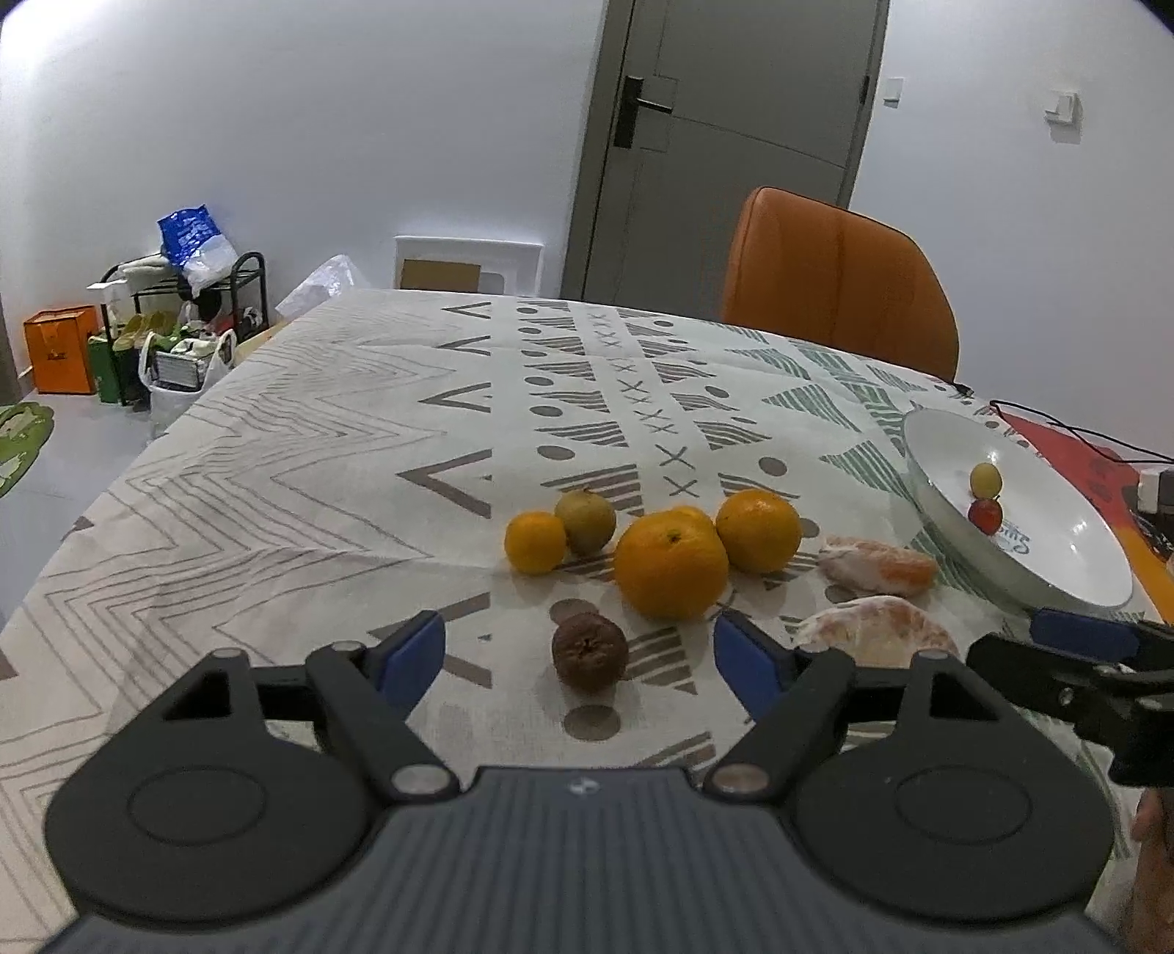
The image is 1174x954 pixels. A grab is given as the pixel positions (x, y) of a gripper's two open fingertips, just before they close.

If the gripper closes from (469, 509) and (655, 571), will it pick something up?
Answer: No

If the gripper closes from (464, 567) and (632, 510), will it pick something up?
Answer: Yes

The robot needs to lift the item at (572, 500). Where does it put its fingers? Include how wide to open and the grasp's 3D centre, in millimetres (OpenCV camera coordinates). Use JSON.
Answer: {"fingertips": [[470, 573], [632, 510]], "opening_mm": 81, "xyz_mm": [-10, 20, 220]}

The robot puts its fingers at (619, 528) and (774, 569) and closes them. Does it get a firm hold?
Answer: No

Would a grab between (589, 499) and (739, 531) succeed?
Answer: No

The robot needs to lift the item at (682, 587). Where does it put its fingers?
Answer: [[586, 586], [733, 586]]

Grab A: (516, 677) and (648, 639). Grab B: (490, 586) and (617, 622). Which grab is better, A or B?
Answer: A

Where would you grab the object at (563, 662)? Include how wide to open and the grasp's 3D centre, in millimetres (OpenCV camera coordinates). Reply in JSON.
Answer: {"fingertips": [[518, 641], [657, 674]], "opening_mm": 47, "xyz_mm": [2, 55, 175]}

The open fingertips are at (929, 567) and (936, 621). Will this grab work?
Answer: No

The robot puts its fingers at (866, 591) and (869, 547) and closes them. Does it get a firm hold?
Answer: Yes

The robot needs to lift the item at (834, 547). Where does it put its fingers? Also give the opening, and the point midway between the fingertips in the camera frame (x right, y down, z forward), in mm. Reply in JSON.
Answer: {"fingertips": [[897, 542], [919, 618]], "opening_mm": 55, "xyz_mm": [158, 43, 230]}

